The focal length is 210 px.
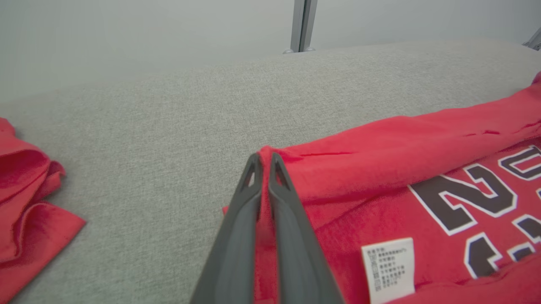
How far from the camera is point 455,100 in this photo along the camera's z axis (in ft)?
0.74

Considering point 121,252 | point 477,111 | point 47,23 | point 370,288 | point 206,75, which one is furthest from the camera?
point 47,23

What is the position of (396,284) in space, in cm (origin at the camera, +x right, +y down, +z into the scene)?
(6.3, 6.9, 9.9)

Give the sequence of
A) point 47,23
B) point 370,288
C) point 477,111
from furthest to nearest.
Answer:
point 47,23 > point 477,111 > point 370,288

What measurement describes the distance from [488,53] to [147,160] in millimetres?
528

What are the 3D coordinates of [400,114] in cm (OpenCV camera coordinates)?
(13.4, -3.3, 20.9)

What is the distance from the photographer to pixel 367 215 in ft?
0.46

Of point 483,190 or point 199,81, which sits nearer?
point 483,190

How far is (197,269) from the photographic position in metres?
0.12

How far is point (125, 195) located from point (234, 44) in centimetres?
52.4

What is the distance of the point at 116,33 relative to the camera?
1.577 feet

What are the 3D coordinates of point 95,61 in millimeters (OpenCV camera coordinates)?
(-443, -217, 513)

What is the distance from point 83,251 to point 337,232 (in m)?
0.16

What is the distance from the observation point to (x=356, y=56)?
1.013 feet

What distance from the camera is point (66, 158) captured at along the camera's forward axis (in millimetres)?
178

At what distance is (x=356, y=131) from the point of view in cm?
17.7

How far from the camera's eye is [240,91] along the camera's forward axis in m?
0.24

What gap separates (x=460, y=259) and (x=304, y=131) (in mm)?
139

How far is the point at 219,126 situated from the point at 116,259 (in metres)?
0.13

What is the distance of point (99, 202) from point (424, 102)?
0.32 meters

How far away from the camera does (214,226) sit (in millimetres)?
138

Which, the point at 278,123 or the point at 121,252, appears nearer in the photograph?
the point at 121,252
